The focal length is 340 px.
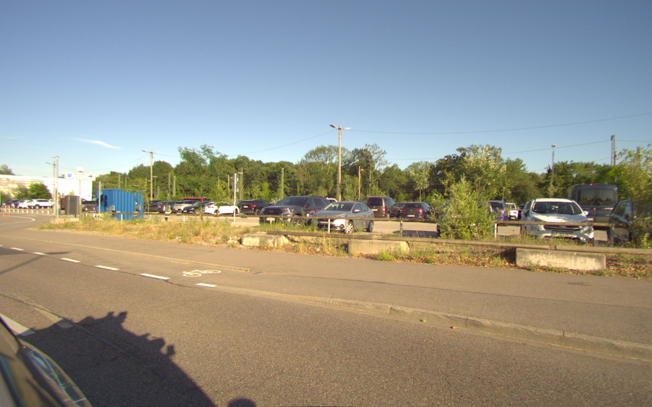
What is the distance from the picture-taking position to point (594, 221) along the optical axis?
9.31m

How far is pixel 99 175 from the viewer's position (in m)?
21.1

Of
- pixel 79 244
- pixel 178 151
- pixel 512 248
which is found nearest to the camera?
pixel 512 248

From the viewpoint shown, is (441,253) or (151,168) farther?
(151,168)

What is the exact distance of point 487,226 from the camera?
10.0 meters

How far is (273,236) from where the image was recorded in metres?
11.3

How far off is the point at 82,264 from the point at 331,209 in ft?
30.6

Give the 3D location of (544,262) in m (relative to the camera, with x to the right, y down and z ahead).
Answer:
(4.77, 1.24, 7.23)

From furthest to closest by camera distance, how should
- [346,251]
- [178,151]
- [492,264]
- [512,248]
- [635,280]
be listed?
[178,151], [346,251], [512,248], [492,264], [635,280]

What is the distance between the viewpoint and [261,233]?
12092mm

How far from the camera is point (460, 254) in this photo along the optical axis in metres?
8.60

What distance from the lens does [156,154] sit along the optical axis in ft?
157

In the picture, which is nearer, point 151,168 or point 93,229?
point 93,229

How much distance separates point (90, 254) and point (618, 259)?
46.8 ft

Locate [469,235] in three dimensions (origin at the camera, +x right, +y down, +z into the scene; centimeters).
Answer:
(443, 96, 1009)

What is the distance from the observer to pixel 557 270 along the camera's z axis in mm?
6811

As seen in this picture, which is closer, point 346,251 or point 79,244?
point 346,251

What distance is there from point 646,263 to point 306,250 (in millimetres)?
7957

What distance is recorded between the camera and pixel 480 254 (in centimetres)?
858

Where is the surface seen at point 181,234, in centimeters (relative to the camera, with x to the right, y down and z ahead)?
(-601, 137, 1461)

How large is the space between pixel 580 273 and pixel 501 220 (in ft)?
13.1

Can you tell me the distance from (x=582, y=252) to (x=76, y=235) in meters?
20.3

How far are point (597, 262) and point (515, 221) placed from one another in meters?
3.34
